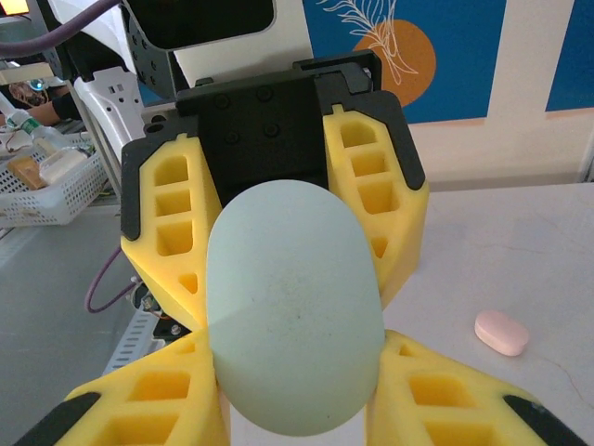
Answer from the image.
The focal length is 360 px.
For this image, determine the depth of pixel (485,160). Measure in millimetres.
Approx. 763mm.
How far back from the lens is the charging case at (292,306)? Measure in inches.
Approx. 3.1in.
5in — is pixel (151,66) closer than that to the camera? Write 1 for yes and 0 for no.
0
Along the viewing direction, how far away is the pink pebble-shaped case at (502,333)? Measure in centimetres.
Approx. 42.5cm.
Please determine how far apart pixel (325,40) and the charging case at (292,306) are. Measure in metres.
Approx. 0.672m.
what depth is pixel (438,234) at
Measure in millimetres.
Approx. 629mm.
